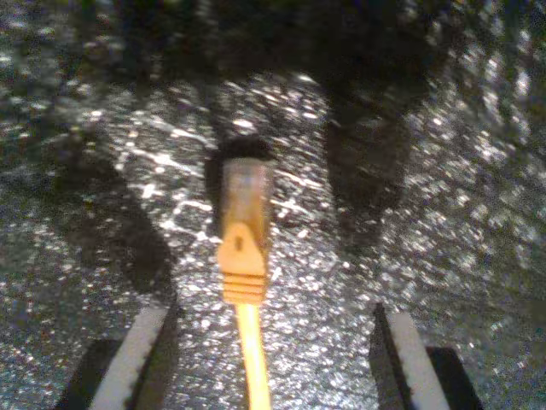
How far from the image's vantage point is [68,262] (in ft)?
0.45

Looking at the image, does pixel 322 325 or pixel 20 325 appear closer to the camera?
pixel 20 325

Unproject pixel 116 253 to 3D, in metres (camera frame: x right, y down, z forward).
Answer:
(-0.043, 0.013, 0.139)

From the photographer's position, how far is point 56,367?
161mm

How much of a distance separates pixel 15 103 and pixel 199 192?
0.04 metres

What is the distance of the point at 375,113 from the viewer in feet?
0.41

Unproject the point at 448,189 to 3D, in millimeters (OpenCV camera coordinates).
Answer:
(46, -4, 143)

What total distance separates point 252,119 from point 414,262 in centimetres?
7.2

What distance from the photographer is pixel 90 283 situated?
0.472ft

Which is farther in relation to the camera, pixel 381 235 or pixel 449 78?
pixel 381 235

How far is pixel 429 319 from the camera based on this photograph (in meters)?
0.18

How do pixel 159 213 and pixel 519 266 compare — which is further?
pixel 519 266

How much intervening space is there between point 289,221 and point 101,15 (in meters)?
0.07

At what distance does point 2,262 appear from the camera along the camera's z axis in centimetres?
13.4

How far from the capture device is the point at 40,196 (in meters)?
0.12

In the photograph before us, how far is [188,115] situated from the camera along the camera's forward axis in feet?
0.39

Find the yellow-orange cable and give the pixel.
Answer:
(248, 342)

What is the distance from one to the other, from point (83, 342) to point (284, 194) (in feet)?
0.26

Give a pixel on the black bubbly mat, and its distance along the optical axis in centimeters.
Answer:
[444,213], 14.9 centimeters
